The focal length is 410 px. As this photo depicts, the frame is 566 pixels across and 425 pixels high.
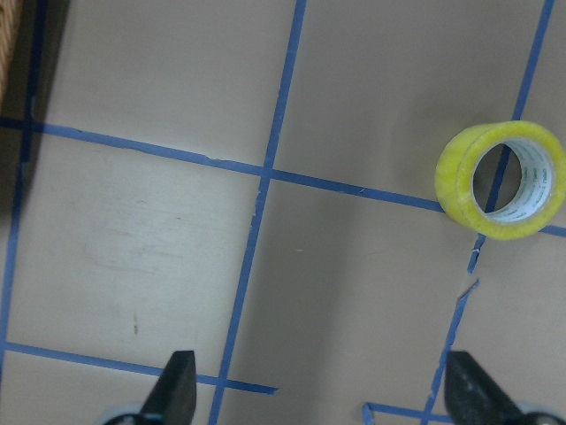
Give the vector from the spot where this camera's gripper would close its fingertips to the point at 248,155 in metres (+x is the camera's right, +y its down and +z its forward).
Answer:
(-0.050, -0.117, 0.255)

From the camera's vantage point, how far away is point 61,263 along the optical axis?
1.398ft

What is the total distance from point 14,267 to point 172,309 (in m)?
0.168

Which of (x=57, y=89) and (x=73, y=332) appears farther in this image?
(x=73, y=332)

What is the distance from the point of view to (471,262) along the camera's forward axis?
447 millimetres

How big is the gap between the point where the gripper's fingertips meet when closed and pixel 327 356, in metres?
0.316

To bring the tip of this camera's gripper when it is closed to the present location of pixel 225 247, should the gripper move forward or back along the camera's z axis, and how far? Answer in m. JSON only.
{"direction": "forward", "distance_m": 0.271}

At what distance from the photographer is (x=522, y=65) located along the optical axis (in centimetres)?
41.4

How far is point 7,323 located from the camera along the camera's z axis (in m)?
0.435

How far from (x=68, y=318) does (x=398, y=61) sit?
1.420 ft

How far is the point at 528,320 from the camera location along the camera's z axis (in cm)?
46.2

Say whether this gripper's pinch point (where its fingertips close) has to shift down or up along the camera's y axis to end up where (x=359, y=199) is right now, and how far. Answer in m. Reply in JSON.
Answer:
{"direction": "up", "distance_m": 0.073}

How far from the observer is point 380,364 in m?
0.462

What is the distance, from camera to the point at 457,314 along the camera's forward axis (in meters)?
0.456

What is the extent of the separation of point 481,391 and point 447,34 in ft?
1.249

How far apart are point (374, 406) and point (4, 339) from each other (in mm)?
413

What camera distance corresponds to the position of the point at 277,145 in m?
0.415

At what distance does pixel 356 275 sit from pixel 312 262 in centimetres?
5.1

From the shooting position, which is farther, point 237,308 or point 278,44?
point 237,308

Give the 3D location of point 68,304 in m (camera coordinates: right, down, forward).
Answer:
(-0.230, 0.095, 0.434)

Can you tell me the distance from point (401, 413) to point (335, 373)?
3.71 inches

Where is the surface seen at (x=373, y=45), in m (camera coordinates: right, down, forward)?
(0.087, -0.165, 0.403)

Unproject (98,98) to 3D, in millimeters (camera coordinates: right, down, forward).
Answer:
(-182, -113, 400)

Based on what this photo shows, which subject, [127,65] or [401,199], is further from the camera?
[401,199]

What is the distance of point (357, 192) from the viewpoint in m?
0.427
